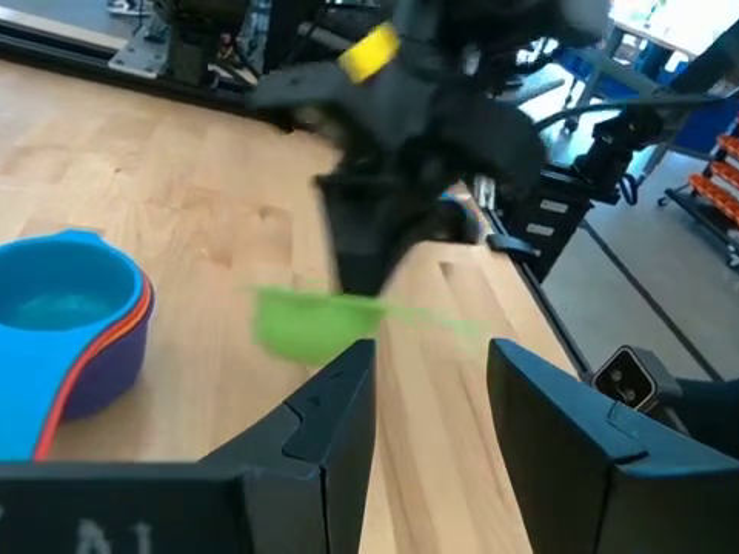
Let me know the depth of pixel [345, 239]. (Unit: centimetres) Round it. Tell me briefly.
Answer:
Close to 28 centimetres.
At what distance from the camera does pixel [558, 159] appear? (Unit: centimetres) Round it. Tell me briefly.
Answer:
Depth: 81 centimetres.
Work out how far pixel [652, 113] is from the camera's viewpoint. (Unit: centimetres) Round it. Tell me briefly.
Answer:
About 70 centimetres from the camera.
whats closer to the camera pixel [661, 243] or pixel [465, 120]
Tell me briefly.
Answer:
Pixel [465, 120], by the look of it.
